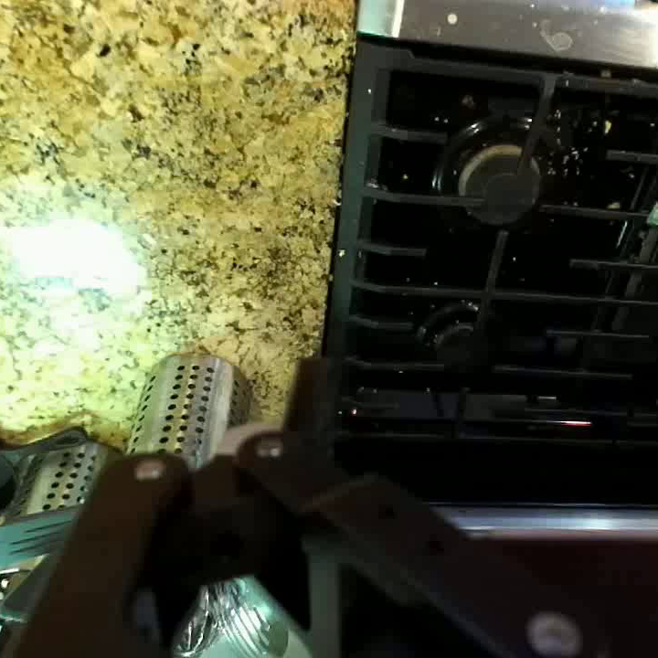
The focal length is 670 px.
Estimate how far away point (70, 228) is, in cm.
64.5
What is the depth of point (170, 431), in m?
0.648
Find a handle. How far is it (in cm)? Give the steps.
Pixel: (70, 437)
Endpoints: (5, 456), (87, 433)
Apparent size = sqrt((87 - 5)^2 + (456 - 433)^2) = 85 px
Physical size: about 9.7 cm
Depth = focal length * physical size / apparent size = 670 * 9.7 / 85 = 76.5 cm
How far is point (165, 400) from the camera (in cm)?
68.5
